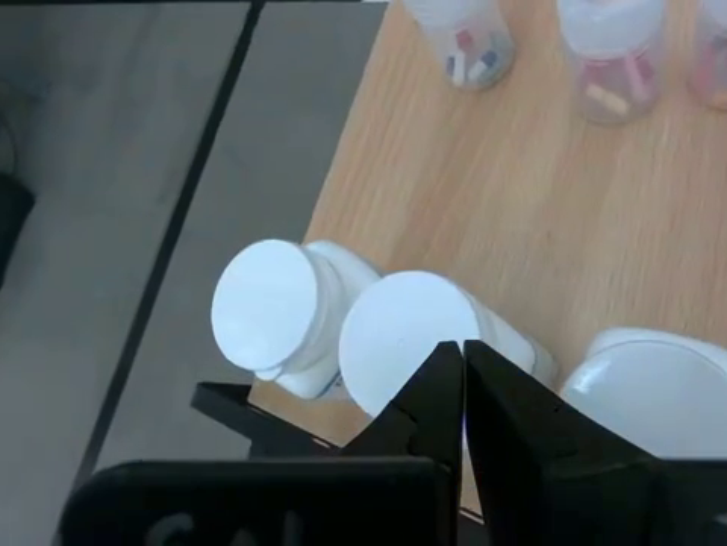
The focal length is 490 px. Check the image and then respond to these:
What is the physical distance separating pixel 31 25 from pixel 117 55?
741 millimetres

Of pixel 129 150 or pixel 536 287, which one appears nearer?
pixel 536 287

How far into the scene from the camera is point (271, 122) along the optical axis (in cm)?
162.9

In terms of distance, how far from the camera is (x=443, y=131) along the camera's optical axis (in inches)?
8.87

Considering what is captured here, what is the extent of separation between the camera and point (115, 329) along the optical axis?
178.6 cm

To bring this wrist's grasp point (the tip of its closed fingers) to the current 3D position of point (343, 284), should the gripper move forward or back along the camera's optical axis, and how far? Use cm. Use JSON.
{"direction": "forward", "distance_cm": 4.1}

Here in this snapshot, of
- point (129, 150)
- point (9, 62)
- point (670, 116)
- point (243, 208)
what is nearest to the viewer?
point (670, 116)

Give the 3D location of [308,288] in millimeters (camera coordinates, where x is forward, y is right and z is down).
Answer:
(141, -15, 5)

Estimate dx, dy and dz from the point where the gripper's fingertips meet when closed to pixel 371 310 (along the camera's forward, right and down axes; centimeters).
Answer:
(2.1, -1.9, -1.1)

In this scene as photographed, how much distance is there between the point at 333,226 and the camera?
0.24m

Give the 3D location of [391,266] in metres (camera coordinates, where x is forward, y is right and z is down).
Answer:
(0.221, 0.013, -0.003)

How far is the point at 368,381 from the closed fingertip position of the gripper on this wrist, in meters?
0.03

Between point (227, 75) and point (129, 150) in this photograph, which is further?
point (129, 150)

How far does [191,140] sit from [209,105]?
0.14 metres

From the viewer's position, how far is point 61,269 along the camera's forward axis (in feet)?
6.60

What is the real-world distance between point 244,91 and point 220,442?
1.14m

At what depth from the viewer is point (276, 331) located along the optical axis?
0.468 ft

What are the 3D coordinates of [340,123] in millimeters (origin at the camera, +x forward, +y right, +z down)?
(1477, -66, -443)

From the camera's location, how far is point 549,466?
0.06 metres

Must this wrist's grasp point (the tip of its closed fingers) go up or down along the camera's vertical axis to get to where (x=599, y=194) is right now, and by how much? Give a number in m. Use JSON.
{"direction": "up", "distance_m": 0.051}

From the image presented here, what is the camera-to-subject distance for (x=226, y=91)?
69.77 inches

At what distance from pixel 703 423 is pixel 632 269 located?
0.10m

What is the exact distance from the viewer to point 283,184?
1.54 meters

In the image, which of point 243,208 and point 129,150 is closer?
point 243,208

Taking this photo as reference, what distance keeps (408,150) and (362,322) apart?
0.13 metres

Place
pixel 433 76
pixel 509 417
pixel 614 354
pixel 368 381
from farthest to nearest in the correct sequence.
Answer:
pixel 433 76 → pixel 368 381 → pixel 614 354 → pixel 509 417

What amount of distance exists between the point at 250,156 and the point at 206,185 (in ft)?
0.64
